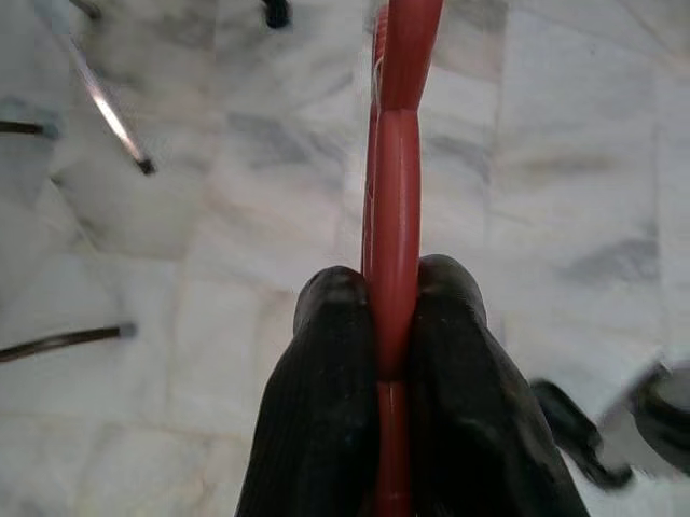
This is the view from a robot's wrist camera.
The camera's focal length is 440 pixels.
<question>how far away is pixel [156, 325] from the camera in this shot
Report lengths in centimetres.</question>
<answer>77.6 cm</answer>
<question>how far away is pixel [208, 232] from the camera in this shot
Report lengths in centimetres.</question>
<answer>82.9 cm</answer>
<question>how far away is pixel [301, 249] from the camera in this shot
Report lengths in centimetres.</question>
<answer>81.2 cm</answer>
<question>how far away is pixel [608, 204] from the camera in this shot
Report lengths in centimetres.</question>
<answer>85.3 cm</answer>
